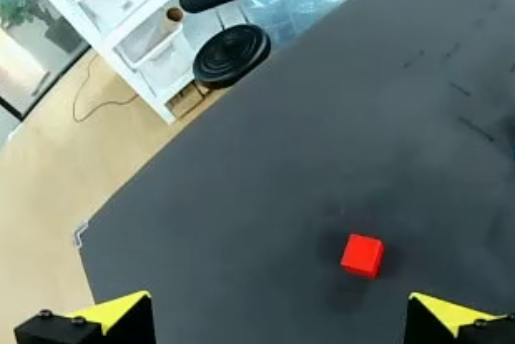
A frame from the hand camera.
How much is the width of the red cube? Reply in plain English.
I'd say 3.8 centimeters.
